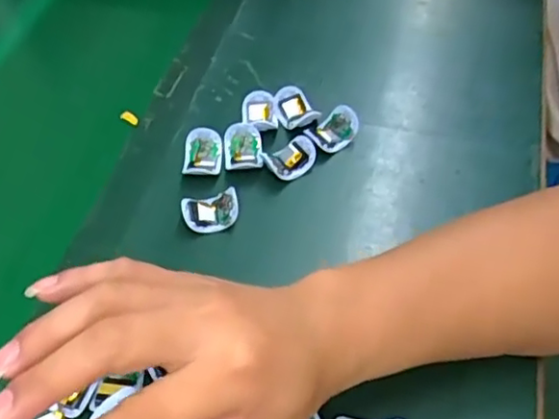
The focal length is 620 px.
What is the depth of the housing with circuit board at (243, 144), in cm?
51.0
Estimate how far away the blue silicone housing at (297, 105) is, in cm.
53.8
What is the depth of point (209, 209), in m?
0.467
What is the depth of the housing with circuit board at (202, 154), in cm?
50.8
